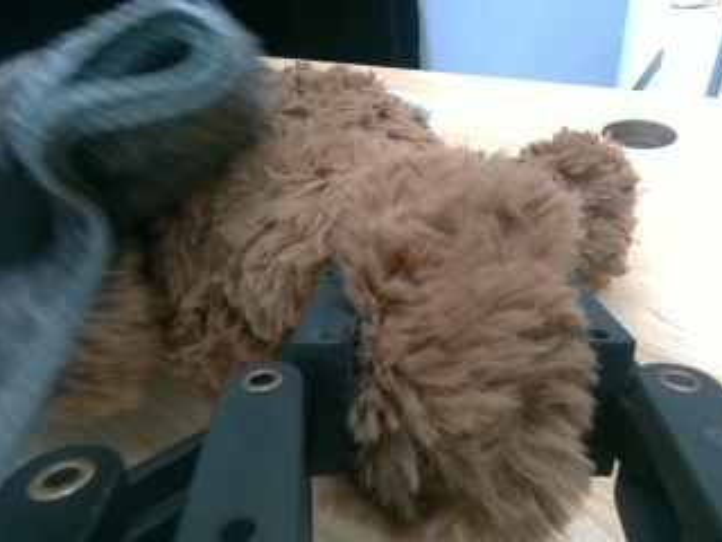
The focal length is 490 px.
depth at the point at (479, 475) = 69 mm
depth of the point at (551, 98) = 407 mm
the point at (502, 197) range from camera = 84 mm
the point at (684, 202) depth (from camera) = 267 mm
